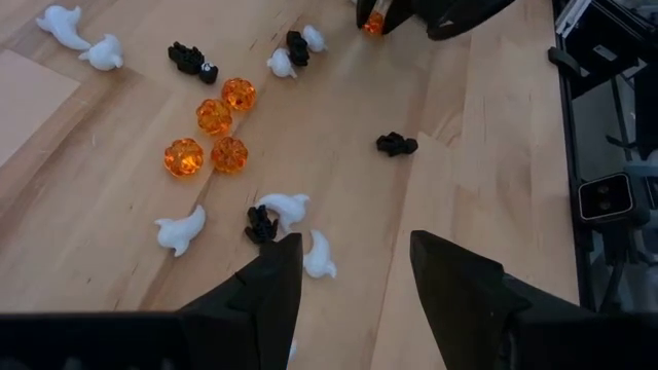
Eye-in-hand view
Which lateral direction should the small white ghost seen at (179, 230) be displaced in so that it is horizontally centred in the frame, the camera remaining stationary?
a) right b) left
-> a
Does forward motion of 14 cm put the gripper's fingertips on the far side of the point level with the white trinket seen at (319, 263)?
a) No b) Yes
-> b
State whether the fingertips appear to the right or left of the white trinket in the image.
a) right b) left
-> a
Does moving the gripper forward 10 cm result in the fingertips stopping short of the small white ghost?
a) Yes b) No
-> b
